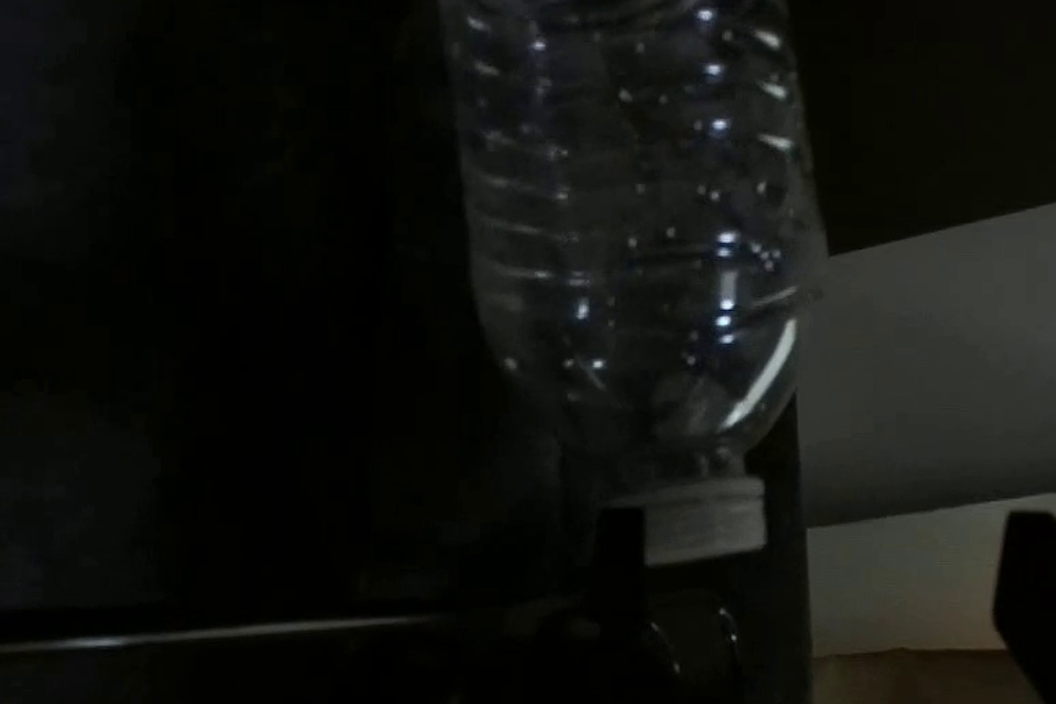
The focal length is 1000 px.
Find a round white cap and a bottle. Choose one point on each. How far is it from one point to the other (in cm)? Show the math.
Round white cap: at (703, 512), depth ≈ 16.8 cm
Bottle: at (648, 250), depth ≈ 18.0 cm
Gap in the image plane ≈ 4.7 cm
Depth gap = 18.0 - 16.8 = 1.2 cm
Distance = √(gap in the image plane² + depth gap²) = √(4.7² + 1.2²) = 4.9 cm
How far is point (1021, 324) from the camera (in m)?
0.794
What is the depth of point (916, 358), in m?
0.816
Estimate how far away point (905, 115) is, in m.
0.450
